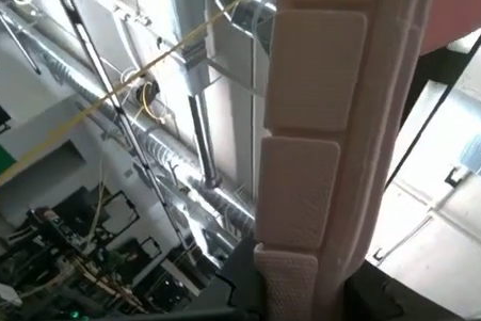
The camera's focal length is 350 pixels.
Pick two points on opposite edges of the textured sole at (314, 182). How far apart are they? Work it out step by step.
True size ~ 2.7 cm
Edges: (260, 174), (381, 193)
Size in the image = sqrt((381 - 260)**2 + (193 - 174)**2) = 122 px
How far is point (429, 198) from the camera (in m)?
2.766
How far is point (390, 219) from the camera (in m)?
3.056
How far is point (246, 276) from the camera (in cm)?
7.5
